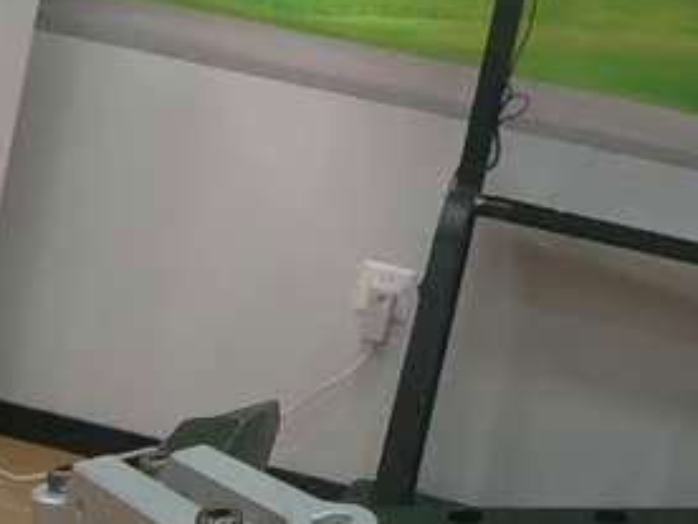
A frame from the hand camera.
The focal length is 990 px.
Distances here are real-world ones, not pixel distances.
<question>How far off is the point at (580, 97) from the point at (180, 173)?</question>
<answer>Around 0.67 meters.</answer>
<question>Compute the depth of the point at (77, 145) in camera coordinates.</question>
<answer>1.70 meters or so.</answer>
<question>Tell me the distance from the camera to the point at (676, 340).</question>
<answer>Around 1.56 meters.</answer>
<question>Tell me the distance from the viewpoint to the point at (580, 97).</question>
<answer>Around 1.54 meters.</answer>
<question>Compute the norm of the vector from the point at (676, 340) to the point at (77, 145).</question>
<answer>Around 1.04 meters.</answer>
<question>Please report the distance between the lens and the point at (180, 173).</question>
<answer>It's 1.67 meters away.</answer>
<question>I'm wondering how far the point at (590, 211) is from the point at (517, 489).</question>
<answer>0.47 meters</answer>
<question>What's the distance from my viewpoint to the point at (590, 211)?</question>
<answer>Close to 1.56 meters.</answer>
